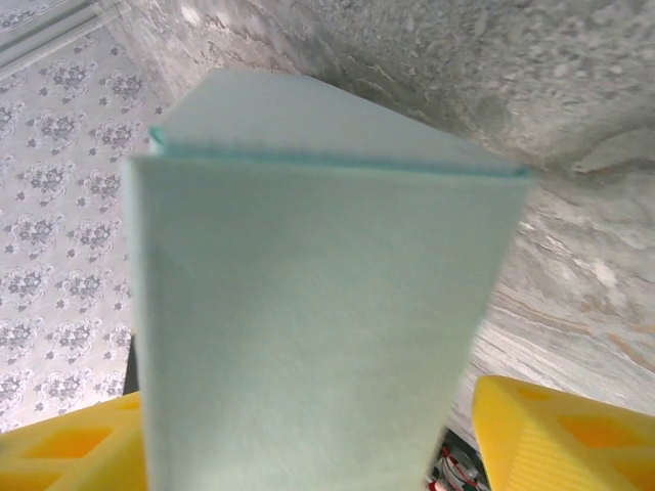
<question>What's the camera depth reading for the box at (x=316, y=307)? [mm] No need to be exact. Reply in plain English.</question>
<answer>Maybe 65 mm.</answer>
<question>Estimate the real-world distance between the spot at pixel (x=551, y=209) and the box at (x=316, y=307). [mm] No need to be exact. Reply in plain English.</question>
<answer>~77 mm</answer>
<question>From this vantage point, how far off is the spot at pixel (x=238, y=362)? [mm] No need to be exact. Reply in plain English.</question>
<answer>Somewhere near 68 mm.</answer>
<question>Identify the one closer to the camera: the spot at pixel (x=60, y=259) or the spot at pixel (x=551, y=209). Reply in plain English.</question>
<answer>Pretty sure it's the spot at pixel (x=551, y=209).</answer>
